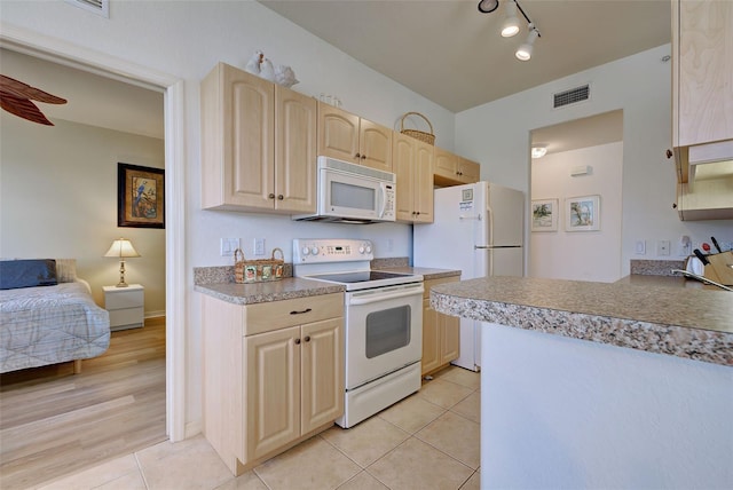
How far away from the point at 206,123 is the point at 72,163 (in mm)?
3401

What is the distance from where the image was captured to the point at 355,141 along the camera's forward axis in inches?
95.2

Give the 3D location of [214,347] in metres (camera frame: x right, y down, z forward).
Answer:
(-0.84, 0.56, 1.76)

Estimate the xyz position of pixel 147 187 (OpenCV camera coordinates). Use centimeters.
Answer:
(-310, -82, 452)

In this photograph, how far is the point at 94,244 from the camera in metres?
4.18

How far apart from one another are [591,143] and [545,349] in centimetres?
499

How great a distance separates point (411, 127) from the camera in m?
3.43

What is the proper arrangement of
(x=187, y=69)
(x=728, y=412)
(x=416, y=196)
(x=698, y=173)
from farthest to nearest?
(x=416, y=196)
(x=187, y=69)
(x=698, y=173)
(x=728, y=412)

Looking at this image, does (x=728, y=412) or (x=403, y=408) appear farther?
(x=403, y=408)

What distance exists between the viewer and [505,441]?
723 mm

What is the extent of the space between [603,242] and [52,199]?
719 cm

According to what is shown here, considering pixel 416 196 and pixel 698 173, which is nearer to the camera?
pixel 698 173

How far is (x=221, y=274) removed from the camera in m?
2.03

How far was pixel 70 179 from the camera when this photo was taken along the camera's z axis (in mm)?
3963

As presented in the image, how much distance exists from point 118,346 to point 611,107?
5.45 m

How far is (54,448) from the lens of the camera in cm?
181

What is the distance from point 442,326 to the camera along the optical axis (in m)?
2.79

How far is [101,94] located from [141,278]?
249 cm

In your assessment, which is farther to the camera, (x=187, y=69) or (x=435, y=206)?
(x=435, y=206)

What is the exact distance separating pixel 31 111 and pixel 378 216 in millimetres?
4001

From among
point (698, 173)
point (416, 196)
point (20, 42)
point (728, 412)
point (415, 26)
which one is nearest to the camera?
point (728, 412)

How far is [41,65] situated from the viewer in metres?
2.57

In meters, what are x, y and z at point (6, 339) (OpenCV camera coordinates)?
(-2.75, 0.72, 2.44)
